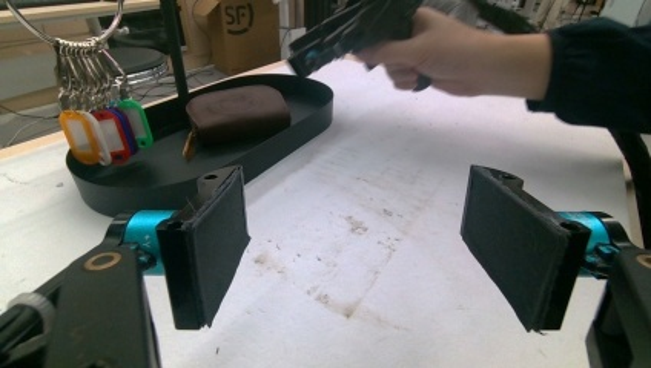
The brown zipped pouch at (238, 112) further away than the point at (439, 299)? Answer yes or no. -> Yes.
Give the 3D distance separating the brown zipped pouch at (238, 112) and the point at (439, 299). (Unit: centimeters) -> 26.6
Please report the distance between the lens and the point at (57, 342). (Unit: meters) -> 0.048
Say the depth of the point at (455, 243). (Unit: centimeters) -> 24.1
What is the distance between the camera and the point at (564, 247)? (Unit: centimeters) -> 6.7
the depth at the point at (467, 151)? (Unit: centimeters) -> 35.6
